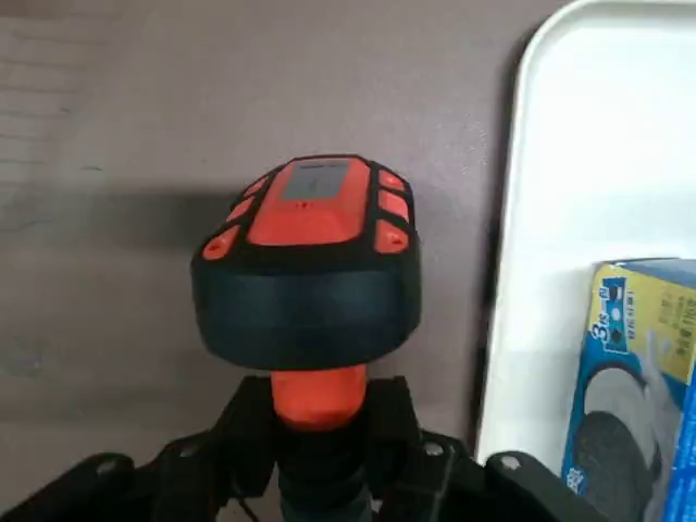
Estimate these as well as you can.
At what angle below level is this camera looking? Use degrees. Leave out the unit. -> 80
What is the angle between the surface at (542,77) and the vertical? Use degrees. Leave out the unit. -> 88
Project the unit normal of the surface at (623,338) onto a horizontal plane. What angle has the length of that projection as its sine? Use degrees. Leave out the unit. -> 84
